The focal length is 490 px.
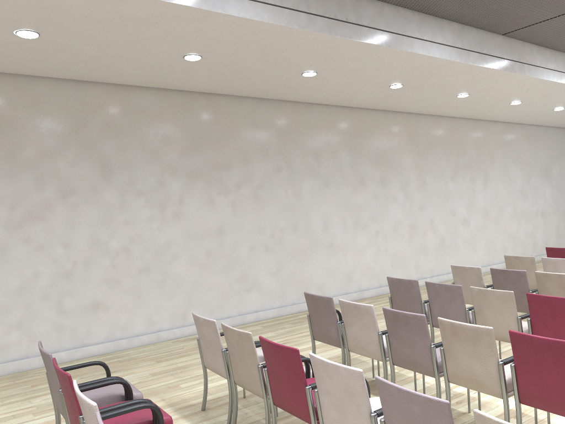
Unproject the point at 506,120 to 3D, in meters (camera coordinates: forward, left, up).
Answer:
(11.48, -5.25, 2.17)

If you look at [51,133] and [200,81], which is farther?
[200,81]

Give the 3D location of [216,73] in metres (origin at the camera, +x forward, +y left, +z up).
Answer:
(6.22, 0.84, 1.76)

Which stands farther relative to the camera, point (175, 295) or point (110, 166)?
point (175, 295)

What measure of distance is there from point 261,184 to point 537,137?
8.69m

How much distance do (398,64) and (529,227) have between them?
8.16 m

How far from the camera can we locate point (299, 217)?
8.21 m

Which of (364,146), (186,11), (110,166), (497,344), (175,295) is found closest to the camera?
(186,11)

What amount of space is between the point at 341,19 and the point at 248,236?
365 cm

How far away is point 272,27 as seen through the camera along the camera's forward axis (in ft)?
15.5

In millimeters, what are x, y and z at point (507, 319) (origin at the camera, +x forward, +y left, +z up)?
(4560, -2095, -1001)

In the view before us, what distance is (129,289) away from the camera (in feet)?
21.5

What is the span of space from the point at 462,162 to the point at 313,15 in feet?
23.1

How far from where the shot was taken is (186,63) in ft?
18.7

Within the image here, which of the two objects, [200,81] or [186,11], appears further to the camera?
[200,81]

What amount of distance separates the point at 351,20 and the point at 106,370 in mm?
4130

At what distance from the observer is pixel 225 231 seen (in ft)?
24.3

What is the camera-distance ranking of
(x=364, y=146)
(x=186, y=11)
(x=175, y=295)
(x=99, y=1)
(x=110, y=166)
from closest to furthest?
(x=99, y=1) → (x=186, y=11) → (x=110, y=166) → (x=175, y=295) → (x=364, y=146)

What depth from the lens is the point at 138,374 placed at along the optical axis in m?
5.44

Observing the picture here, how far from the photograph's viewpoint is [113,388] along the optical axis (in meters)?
3.64

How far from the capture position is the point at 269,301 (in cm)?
783

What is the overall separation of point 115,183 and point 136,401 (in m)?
4.04

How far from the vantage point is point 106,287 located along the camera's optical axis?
6373mm
